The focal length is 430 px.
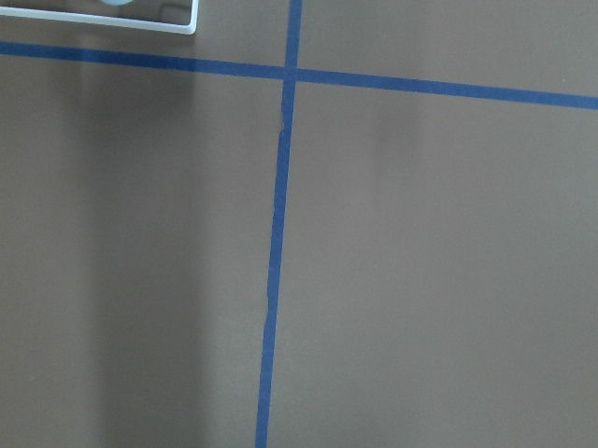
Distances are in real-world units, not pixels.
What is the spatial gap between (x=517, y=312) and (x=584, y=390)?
0.098 metres

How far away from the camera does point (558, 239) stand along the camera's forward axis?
0.366 metres

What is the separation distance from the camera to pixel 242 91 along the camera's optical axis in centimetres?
34.2

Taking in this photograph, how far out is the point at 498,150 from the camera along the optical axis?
1.171ft

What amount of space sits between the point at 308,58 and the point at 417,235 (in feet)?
0.553

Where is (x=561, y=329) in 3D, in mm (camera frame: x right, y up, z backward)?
(226, -92, -374)

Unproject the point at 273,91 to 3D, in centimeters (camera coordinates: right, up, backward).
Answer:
(-2.1, 10.4, -34.3)

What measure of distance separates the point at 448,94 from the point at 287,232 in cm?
17.3

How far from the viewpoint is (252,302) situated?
0.357m

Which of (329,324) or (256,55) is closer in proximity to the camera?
(256,55)

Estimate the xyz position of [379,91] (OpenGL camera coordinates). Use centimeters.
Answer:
(6.4, 10.6, -34.7)

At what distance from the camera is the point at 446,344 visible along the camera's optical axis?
369 mm

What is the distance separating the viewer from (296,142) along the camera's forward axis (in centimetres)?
34.7

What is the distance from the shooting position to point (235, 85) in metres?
0.341

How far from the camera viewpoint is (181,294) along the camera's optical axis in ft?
1.159

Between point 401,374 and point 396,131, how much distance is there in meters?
0.206

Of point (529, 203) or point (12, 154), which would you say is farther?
point (529, 203)

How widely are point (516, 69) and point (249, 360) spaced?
32.5 cm

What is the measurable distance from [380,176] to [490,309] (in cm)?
14.8

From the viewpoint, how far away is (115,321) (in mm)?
352
